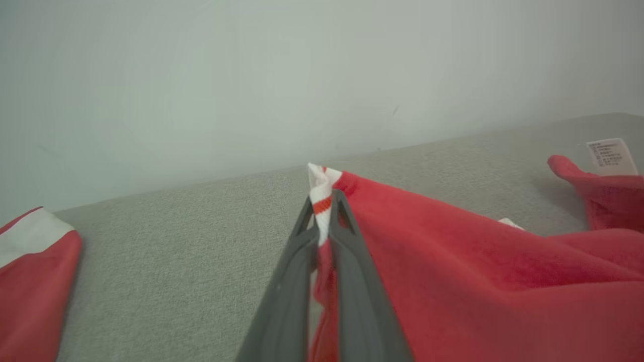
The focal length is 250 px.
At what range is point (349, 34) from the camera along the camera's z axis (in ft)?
1.228

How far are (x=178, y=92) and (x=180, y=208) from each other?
0.729 ft

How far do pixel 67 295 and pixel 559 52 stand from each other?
81.4 centimetres

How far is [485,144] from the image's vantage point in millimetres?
359

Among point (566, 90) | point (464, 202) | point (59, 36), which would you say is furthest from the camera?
point (566, 90)

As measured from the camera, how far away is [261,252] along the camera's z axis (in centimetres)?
19.9

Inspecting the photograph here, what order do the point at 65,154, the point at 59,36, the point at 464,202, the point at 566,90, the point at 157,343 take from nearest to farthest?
1. the point at 157,343
2. the point at 464,202
3. the point at 59,36
4. the point at 65,154
5. the point at 566,90

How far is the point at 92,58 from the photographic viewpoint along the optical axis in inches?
12.58

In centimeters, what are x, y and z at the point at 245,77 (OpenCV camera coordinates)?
(-12.3, -18.1, 37.7)

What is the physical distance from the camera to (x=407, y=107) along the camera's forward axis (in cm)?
46.6

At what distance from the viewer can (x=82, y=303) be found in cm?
16.9

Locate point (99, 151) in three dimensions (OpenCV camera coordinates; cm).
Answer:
(-37.4, -6.9, 39.0)

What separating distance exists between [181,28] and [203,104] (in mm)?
105

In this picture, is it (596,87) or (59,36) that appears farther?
(596,87)

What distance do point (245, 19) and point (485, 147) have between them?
1.275ft

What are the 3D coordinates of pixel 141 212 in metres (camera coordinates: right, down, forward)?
(-0.190, 0.021, 0.249)

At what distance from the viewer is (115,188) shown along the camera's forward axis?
0.430 m

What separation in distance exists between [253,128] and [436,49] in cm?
34.6

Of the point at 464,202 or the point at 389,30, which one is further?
the point at 389,30

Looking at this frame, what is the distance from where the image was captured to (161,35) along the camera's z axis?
1.063 ft

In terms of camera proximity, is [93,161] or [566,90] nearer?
[93,161]

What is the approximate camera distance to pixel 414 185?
27.2 centimetres

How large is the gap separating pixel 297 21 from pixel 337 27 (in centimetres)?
6.2
